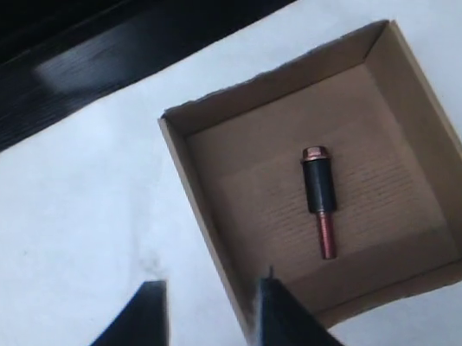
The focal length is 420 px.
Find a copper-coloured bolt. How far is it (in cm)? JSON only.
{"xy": [317, 169], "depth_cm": 27.7}
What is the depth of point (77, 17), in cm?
33.2
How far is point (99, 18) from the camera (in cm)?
32.8
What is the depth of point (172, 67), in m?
0.315
